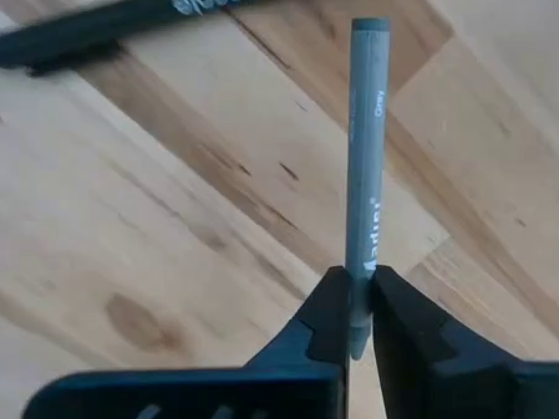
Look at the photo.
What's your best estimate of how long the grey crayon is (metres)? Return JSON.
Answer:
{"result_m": 0.077}
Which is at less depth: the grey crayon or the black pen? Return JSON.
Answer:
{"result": "grey crayon"}
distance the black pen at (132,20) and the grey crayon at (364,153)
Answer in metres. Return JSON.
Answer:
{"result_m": 0.079}
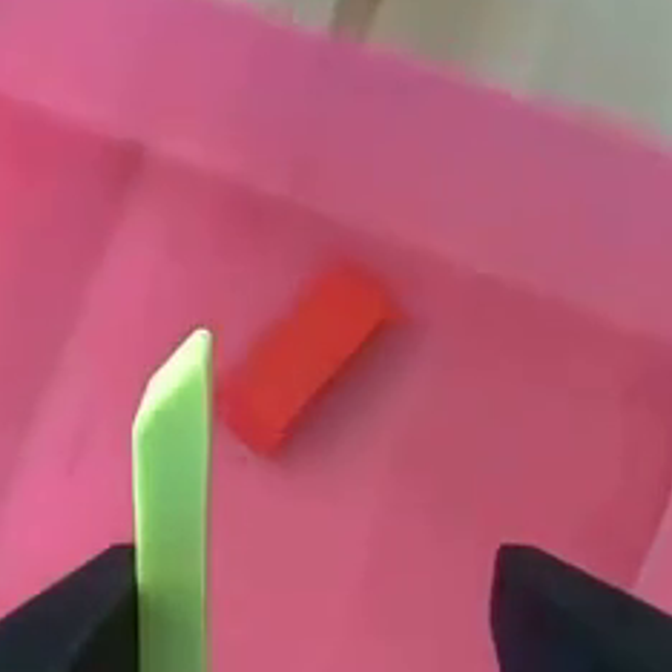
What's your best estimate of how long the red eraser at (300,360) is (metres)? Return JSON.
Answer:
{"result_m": 0.053}
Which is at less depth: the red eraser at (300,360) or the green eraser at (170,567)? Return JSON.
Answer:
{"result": "green eraser"}
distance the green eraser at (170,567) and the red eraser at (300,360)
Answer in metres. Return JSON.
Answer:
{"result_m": 0.138}
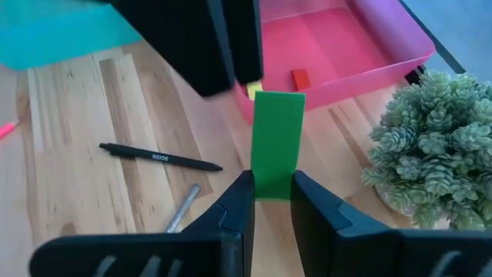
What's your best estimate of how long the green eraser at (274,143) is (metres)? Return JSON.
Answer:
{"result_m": 0.044}
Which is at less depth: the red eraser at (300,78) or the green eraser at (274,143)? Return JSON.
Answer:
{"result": "green eraser"}
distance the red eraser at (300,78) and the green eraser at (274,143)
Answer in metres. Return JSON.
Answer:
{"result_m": 0.270}
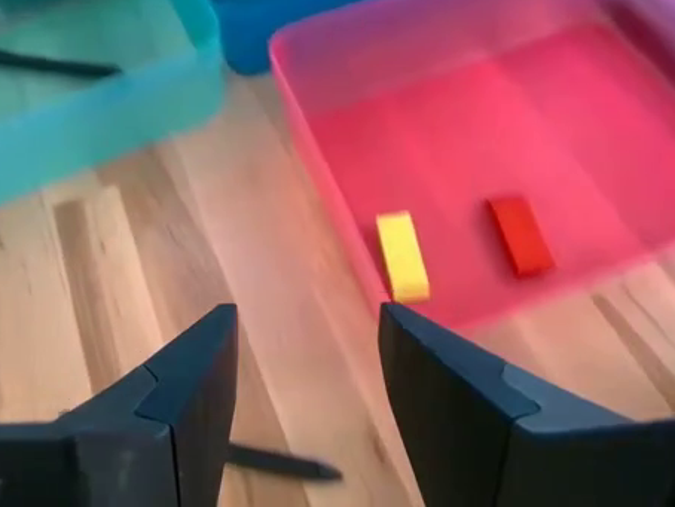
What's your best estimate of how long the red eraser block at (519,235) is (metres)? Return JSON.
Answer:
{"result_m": 0.048}
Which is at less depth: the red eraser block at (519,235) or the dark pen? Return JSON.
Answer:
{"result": "red eraser block"}
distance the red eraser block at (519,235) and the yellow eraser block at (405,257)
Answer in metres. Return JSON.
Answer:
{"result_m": 0.065}
